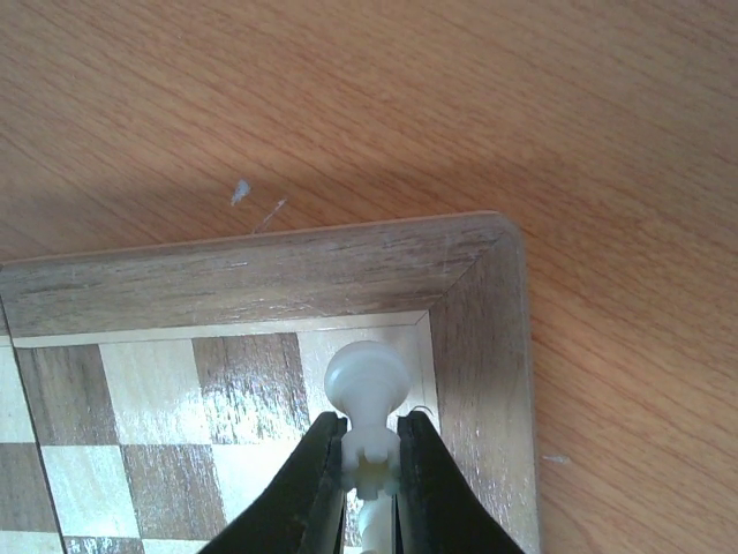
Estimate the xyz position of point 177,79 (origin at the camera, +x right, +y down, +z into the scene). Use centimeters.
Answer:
(-5.7, -5.8, 13.3)

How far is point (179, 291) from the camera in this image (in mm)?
117

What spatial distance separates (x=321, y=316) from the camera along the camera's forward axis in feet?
0.362

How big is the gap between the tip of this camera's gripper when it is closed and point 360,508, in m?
0.033

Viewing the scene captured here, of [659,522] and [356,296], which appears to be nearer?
[356,296]

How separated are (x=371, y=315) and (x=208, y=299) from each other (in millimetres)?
43

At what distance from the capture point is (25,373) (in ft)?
0.432

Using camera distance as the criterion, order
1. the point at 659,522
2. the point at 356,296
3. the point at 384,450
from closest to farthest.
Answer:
the point at 384,450
the point at 356,296
the point at 659,522

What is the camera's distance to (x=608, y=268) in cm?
11.8

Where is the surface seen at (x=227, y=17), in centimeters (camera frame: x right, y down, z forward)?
(-4.0, -7.3, 12.7)

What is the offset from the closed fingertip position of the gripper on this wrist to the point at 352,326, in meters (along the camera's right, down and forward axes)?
(-0.005, -0.022, 0.014)

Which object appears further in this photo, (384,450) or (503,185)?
(503,185)

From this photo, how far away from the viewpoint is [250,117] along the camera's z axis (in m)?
0.131

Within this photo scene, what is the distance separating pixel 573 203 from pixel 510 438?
0.062 meters

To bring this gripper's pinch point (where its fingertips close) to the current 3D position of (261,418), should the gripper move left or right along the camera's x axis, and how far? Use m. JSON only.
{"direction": "left", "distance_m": 0.030}

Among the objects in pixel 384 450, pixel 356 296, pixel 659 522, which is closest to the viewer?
pixel 384 450

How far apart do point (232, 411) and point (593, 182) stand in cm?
11.2

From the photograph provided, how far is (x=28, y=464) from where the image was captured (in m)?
0.138

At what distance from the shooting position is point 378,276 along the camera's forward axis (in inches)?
4.16

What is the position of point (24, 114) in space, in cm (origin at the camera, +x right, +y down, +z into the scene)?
(-11.2, -5.3, 14.6)

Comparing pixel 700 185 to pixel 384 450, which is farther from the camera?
pixel 700 185

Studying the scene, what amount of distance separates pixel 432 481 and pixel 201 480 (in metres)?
0.091

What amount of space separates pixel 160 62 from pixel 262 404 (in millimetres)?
104

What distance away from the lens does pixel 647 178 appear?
113 millimetres

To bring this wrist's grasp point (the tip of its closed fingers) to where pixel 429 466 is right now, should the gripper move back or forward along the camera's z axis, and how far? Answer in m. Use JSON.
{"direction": "back", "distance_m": 0.030}

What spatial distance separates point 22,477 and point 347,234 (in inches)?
5.13

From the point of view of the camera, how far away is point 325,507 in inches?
2.45
